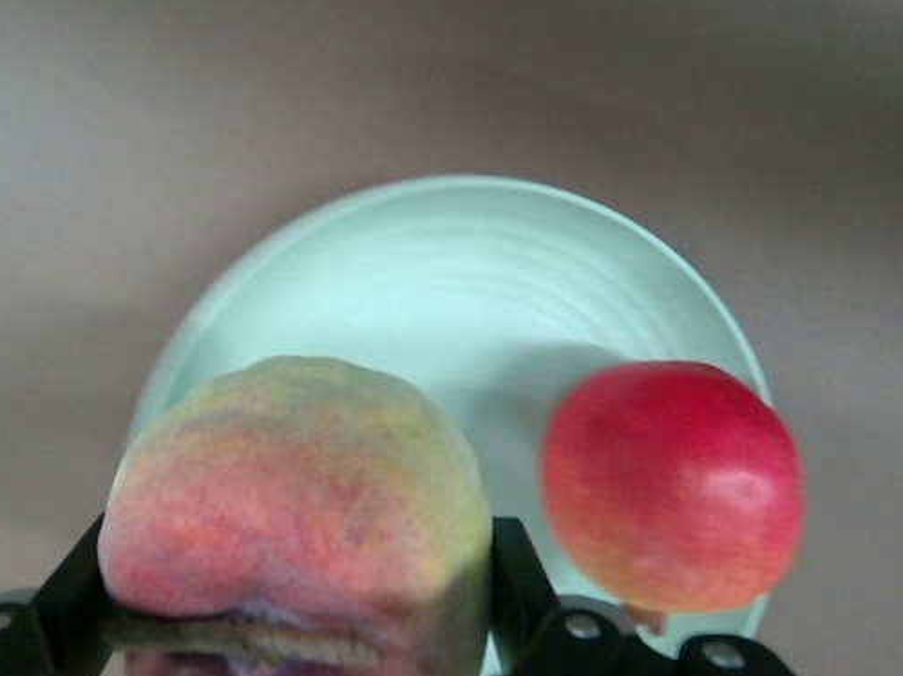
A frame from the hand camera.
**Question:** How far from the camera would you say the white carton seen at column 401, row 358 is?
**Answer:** I don't see a white carton.

**Question:** Do you see a peach anywhere?
**Answer:** yes

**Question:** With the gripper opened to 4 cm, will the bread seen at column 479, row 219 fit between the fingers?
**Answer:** I can't spot any bread.

